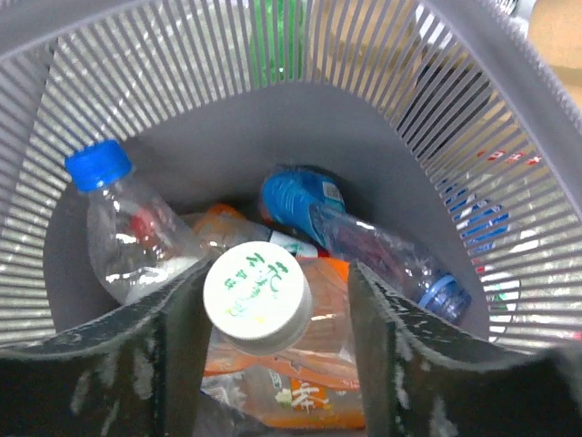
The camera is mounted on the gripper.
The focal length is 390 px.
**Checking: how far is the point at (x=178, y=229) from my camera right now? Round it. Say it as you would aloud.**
Twenty-four centimetres.

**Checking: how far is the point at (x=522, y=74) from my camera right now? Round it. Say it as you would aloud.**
Fifteen centimetres.

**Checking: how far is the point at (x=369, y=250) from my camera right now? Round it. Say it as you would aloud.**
Twenty-five centimetres.

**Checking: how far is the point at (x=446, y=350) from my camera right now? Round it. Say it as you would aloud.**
Seven centimetres.

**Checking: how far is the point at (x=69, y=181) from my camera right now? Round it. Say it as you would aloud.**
Twenty-two centimetres.

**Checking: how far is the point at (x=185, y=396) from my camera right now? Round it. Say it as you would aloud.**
Eleven centimetres.

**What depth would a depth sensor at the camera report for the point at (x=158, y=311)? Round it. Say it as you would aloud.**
Nine centimetres.

